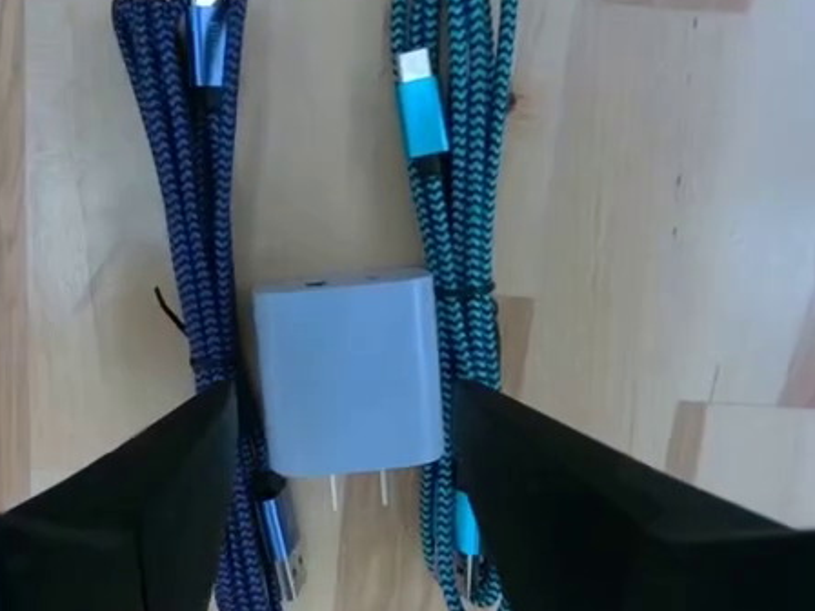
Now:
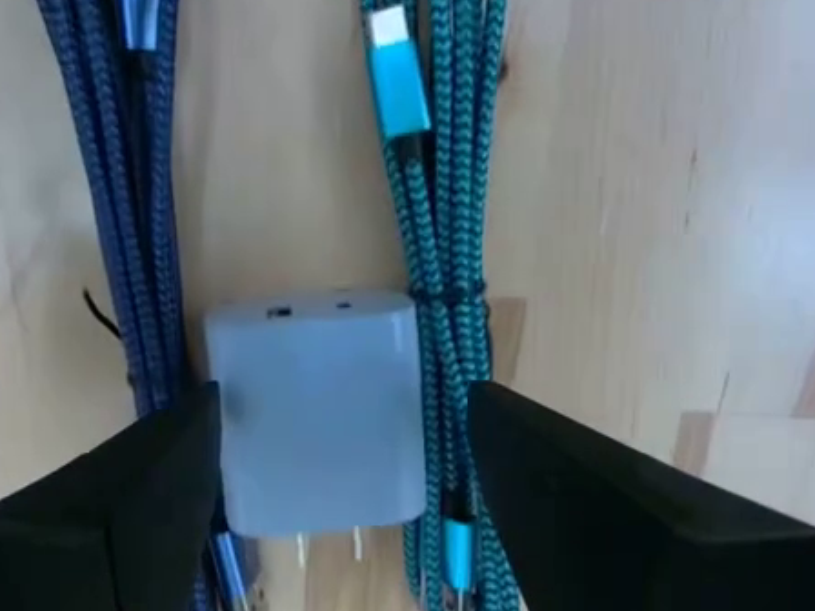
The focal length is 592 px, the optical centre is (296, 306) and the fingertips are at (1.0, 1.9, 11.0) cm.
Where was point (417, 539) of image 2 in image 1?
[432, 506]
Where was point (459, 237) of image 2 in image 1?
[471, 242]
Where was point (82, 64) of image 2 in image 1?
[162, 100]
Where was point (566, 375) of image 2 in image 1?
[571, 367]
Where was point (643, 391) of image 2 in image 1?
[641, 382]
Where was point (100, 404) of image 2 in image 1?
[166, 385]
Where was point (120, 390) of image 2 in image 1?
[184, 372]
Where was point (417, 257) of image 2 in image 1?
[435, 259]
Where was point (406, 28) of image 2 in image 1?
[429, 66]
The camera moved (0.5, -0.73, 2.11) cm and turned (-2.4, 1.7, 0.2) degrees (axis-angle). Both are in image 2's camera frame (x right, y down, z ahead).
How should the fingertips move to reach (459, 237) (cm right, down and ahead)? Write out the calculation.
In image 1: (471, 242)
Lens distortion: small
Corrected for the turn = (471, 242) rotated by (2.4, -1.7, -0.2) degrees = (453, 217)
Parallax in y = 217 - 237 = -20 px
Pixels from centre = 217 - 306 = -89 px
Depth = (focal length × move down - pixels from centre × move ahead) / parallax = (592 × (-0.73) - (-89) × 2.11) / (-20) = (-432.16 - (-187.79)) / (-20) = -244.37 / (-20) = 12.2 cm
Right of the camera = (x - centre x) × depth / focal length = (459 - 296) × 12.2 / 592 = 3.4 cm
Down from the camera = (y - centre y) × depth / focal length = (237 - 306) × 12.2 / 592 = -1.4 cm
From the fingertips = (right, down, depth) - fingertips = (3.4, -1.4, 12.2) - (1.0, 1.9, 11.0) = (2.4, -3.3, 1.2) cm
Between the fingers? no
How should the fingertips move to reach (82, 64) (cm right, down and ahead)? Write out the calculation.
In image 1: (162, 100)
Lens distortion: small
Corrected for the turn = (162, 100) rotated by (2.4, -1.7, -0.2) degrees = (140, 71)
Parallax in x = 140 - 82 = 58 px
Pixels from centre = 140 - 296 = -156 px
Depth = (focal length × move right - pixels from centre × move ahead) / parallax = (592 × 0.5 - (-156) × 2.11) / 58 = (296 - (-329.16)) / 58 = 625.16 / 58 = 10.8 cm
Right of the camera = (x - centre x) × depth / focal length = (82 - 296) × 10.8 / 592 = -3.9 cm
Down from the camera = (y - centre y) × depth / focal length = (64 - 306) × 10.8 / 592 = -4.4 cm
From the fingertips = (right, down, depth) - fingertips = (-3.9, -4.4, 10.8) - (1.0, 1.9, 11.0) = (-4.9, -6.3, -0.2) cm
Between the fingers? no
